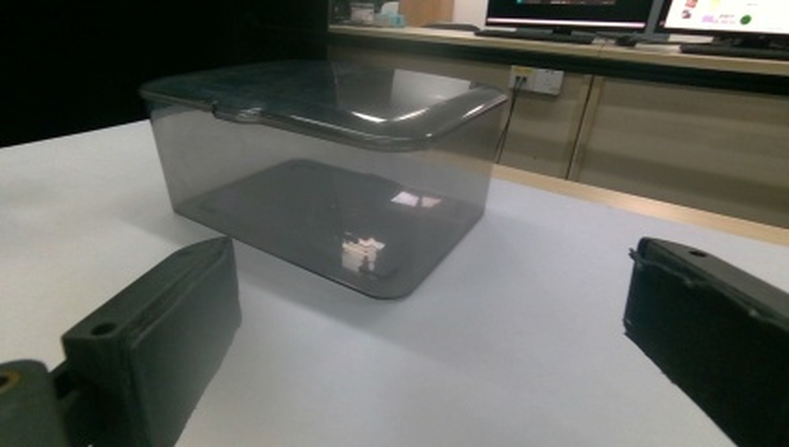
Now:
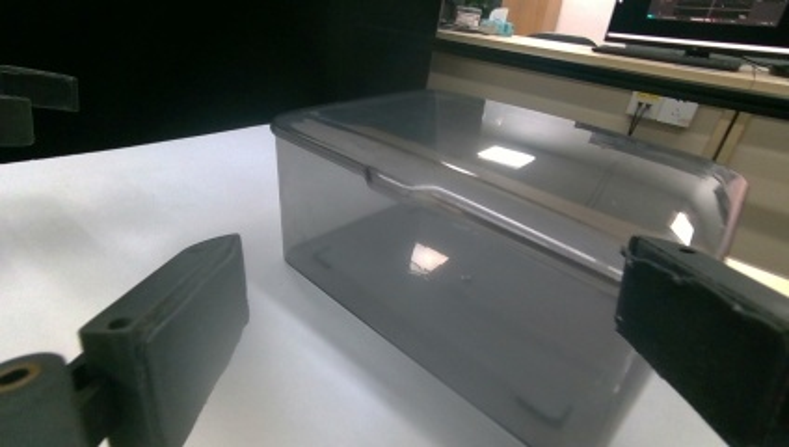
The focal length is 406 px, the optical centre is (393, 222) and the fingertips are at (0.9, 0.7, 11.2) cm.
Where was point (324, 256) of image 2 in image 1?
[211, 204]
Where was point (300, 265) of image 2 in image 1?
[189, 213]
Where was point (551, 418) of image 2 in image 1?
[385, 276]
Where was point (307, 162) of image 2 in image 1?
[173, 115]
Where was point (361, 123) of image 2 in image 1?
[216, 80]
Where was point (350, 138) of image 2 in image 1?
[203, 88]
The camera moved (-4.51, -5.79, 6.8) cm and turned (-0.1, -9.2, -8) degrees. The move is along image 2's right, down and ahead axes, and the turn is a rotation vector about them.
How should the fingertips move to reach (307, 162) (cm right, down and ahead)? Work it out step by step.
In image 1: (173, 115)
Lens distortion: small
Corrected for the turn = (173, 115) rotated by (0.1, 9.2, 8) degrees = (266, 98)
Parallax in y = 98 − 162 = -64 px
Pixels from centre = 98 − 222 = -124 px
Depth = (focal length × move down − pixels from centre × move ahead) ÷ parallax = (406 × (-5.79) − (-124) × 6.8) ÷ (-64) = (-2350.74 − (-843.2)) ÷ (-64) = -1507.54 ÷ (-64) = 23.6 cm
Right of the camera = (x − centre x) × depth ÷ focal length = (307 − 393) × 23.6 ÷ 406 = -5.0 cm
Down from the camera = (y − centre y) × depth ÷ focal length = (162 − 222) × 23.6 ÷ 406 = -3.5 cm
Offset = (right, down, depth) − fingertips = (-5.0, -3.5, 23.6) − (0.9, 0.7, 11.2) = (-5.9, -4.2, 12.4) cm
If I closed now, would that point be between the fingertips? no
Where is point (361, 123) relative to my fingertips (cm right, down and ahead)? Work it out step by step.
In image 1: (216, 80)
Lens distortion: small
Corrected for the turn = (216, 80) rotated by (0.1, 9.2, 8) degrees = (309, 69)
Parallax in y = 69 − 123 = -54 px
Pixels from centre = 69 − 222 = -153 px
Depth = (focal length × move down − pixels from centre × move ahead) ÷ parallax = (406 × (-5.79) − (-153) × 6.8) ÷ (-54) = (-2350.74 − (-1040.4)) ÷ (-54) = -1310.34 ÷ (-54) = 24.3 cm
Right of the camera = (x − centre x) × depth ÷ focal length = (361 − 393) × 24.3 ÷ 406 = -1.9 cm
Down from the camera = (y − centre y) × depth ÷ focal length = (123 − 222) × 24.3 ÷ 406 = -5.9 cm
Offset = (right, down, depth) − fingertips = (-1.9, -5.9, 24.3) − (0.9, 0.7, 11.2) = (-2.8, -6.6, 13.1) cm
If I closed now, would that point be between the fingertips? no
